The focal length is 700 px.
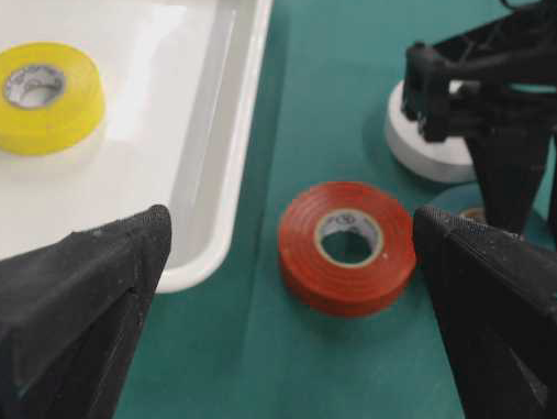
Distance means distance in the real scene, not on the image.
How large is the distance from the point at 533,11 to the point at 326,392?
0.20 meters

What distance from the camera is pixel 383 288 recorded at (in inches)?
13.75

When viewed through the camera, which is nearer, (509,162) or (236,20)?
(509,162)

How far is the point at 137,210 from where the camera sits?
1.278 ft

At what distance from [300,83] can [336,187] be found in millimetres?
99

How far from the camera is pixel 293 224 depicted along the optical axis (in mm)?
369

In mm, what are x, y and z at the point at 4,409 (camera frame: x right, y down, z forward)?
(-35, 26, 90)

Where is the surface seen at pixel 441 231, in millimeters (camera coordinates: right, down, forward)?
(33, 4, 142)

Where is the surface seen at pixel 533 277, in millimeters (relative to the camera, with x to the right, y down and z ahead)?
(40, 11, 110)

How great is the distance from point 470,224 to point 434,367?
0.735 ft

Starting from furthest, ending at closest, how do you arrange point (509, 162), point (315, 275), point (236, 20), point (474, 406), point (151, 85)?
point (236, 20)
point (151, 85)
point (315, 275)
point (509, 162)
point (474, 406)

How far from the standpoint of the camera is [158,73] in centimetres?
44.8

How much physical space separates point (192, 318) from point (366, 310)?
0.09 m

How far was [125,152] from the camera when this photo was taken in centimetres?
41.1

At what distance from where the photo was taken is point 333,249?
15.00 inches

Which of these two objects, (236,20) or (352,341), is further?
(236,20)

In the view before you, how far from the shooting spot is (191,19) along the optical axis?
0.48 meters

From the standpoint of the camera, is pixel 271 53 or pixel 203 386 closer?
pixel 203 386

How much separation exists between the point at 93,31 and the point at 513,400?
409 mm

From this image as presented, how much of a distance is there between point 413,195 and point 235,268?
4.50 inches

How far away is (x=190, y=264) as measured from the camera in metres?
0.32

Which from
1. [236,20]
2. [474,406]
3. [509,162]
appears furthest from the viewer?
[236,20]

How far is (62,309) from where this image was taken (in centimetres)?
10.4
